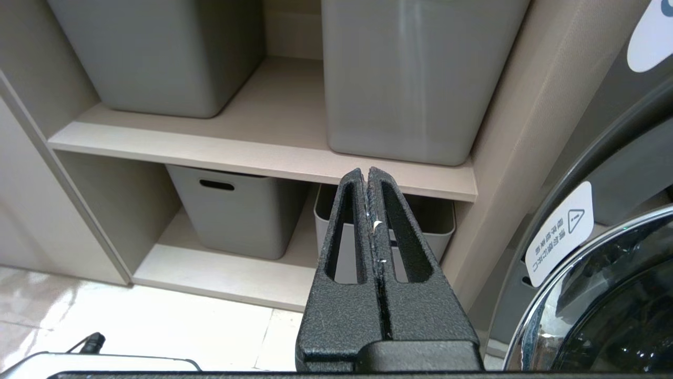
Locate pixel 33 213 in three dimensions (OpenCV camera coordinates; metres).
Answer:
(-0.624, 0.046, 0.683)

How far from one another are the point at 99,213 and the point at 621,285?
836 mm

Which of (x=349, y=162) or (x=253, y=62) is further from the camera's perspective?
(x=253, y=62)

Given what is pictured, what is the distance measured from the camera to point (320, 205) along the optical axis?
652mm

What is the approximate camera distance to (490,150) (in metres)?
0.479

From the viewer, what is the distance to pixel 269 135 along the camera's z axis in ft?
2.006

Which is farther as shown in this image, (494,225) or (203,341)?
(203,341)

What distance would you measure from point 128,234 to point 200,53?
0.491 meters

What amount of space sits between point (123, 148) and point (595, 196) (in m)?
0.647

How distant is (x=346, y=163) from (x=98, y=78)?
1.535 ft

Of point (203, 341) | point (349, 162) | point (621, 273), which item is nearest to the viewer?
point (621, 273)

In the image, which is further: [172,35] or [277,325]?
[277,325]

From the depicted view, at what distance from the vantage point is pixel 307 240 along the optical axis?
0.926 meters

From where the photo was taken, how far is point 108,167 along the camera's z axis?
0.707 metres

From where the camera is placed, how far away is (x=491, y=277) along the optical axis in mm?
570

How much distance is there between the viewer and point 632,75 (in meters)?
0.220

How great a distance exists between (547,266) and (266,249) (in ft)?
2.262

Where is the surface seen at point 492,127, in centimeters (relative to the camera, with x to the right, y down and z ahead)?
(22.0, -9.1, 48.1)

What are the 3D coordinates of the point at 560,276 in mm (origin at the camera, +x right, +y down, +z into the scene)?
(167, 65, 252)

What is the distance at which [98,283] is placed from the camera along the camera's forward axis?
84.9cm

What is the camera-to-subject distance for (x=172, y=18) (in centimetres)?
50.3

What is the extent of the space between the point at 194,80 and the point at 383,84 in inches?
13.07

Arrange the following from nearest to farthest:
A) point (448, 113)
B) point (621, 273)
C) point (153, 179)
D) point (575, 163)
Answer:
point (621, 273)
point (575, 163)
point (448, 113)
point (153, 179)
